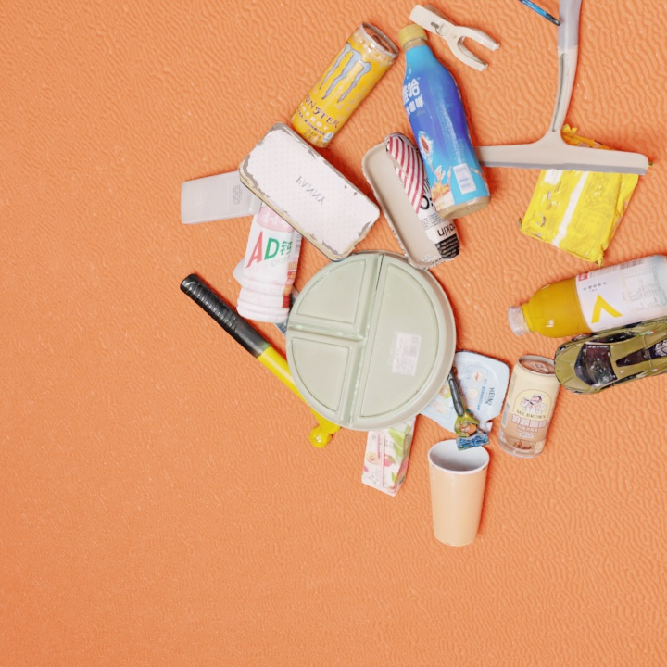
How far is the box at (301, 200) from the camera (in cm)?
102.7
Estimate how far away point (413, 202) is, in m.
0.969
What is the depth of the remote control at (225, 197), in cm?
110.4
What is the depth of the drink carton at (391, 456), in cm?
112.1
